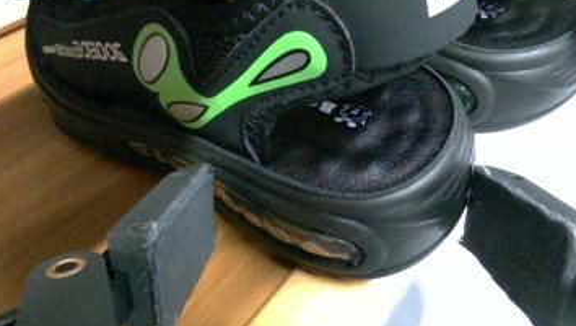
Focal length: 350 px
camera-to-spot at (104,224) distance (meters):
0.123
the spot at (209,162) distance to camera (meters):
0.105
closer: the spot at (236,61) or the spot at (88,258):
spot at (88,258)
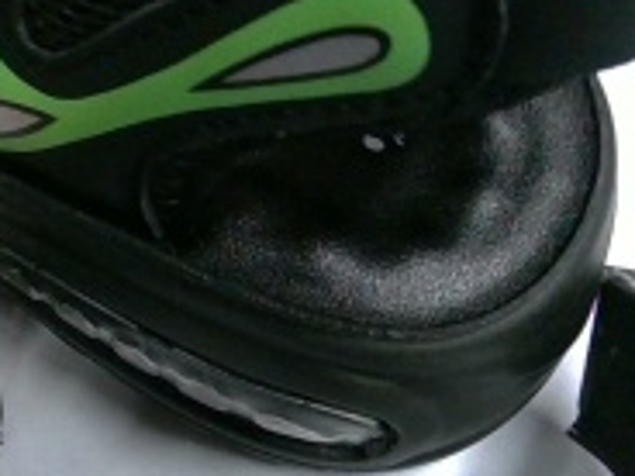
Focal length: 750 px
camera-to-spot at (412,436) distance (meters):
0.086
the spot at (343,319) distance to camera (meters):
0.072
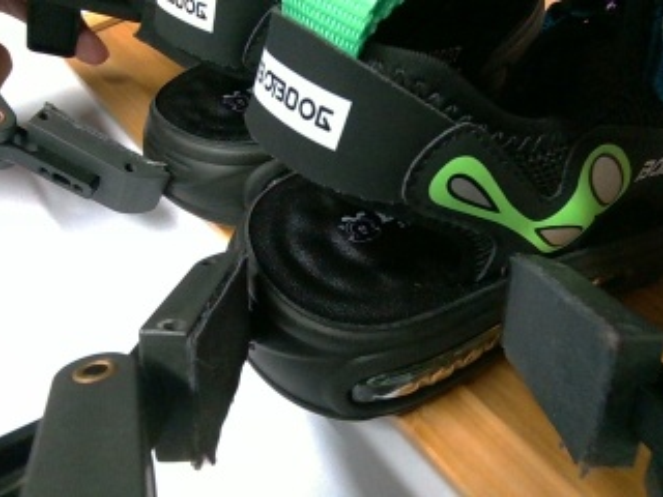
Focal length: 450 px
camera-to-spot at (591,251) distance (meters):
0.099
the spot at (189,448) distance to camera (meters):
0.070
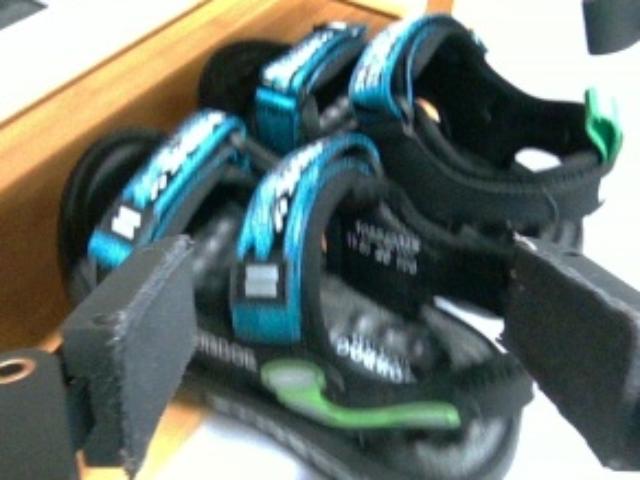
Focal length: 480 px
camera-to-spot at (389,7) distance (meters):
0.361
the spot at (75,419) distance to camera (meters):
0.064
